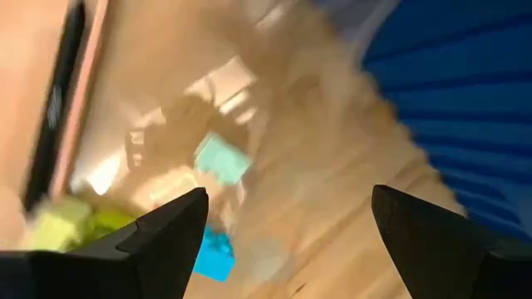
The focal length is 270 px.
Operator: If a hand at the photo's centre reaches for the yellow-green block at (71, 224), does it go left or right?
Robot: Left
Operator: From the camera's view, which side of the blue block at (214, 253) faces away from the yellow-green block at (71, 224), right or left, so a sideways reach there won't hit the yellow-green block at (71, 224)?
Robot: Right
